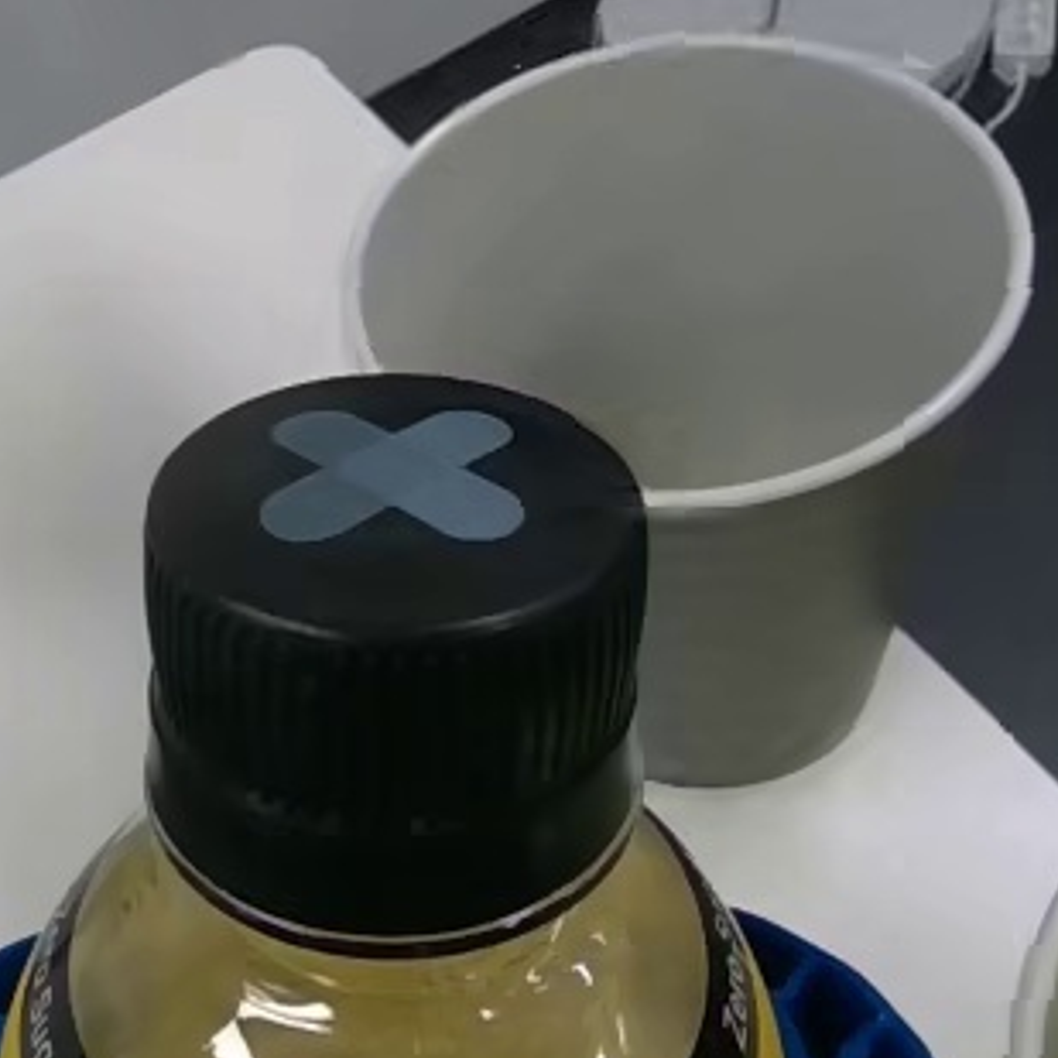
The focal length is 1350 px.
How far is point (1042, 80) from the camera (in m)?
1.841
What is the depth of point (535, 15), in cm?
217.6
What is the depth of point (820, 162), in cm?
47.9
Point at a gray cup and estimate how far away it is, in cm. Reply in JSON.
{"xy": [768, 296], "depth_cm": 53.8}
